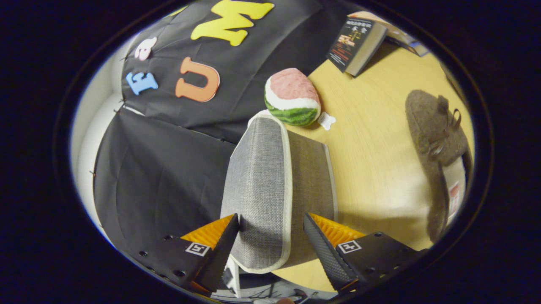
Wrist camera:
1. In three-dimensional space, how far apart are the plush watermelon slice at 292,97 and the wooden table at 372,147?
8.7 inches
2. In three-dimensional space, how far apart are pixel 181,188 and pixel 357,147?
40.0 inches
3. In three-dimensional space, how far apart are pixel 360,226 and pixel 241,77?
32.1 inches
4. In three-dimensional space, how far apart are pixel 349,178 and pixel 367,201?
2.6 inches
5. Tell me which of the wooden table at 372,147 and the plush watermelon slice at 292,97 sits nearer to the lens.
the wooden table
